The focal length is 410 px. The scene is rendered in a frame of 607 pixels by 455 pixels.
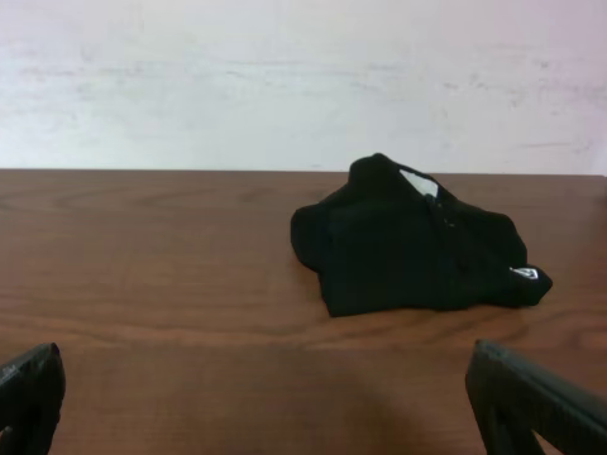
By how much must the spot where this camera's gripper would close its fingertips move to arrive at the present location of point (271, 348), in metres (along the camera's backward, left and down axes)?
(-0.226, 0.016, 0.060)

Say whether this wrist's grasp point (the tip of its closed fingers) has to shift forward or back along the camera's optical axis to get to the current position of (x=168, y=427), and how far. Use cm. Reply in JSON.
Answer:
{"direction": "forward", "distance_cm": 16.1}

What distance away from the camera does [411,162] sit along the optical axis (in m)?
0.636

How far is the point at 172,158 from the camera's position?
0.596m

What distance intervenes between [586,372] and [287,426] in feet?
0.756

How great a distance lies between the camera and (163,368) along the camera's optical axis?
29.4cm

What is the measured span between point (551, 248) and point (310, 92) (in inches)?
13.71

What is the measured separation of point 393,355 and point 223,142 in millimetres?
395

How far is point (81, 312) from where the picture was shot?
0.335m

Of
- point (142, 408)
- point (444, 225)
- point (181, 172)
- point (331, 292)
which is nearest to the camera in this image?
point (142, 408)

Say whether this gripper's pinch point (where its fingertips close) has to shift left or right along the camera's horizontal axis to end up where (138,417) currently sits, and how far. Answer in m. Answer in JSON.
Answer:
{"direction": "left", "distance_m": 0.098}

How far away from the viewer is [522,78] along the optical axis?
58.8 cm

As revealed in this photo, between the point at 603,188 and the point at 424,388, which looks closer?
the point at 424,388

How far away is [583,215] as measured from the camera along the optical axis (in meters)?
0.558

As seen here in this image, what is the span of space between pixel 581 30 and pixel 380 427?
0.573 m

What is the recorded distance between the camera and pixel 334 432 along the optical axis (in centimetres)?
26.5

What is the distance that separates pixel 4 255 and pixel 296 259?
0.996 feet

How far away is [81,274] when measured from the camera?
37.8 cm

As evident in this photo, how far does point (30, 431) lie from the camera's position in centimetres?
8.0

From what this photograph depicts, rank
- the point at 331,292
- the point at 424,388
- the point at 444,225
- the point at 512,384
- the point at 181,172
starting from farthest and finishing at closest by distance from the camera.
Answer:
the point at 181,172
the point at 444,225
the point at 331,292
the point at 424,388
the point at 512,384

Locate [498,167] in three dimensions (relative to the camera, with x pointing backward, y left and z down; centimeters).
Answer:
(-65.4, -29.4, -9.1)

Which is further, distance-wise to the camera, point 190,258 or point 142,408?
point 190,258

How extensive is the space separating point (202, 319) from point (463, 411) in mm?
205

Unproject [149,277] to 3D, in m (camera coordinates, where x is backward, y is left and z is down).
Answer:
(-0.383, 0.148, 0.048)

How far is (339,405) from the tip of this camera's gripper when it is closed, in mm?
210

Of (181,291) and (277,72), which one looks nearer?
(181,291)

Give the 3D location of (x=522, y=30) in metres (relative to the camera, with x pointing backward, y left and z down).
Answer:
(-0.557, -0.282, -0.255)
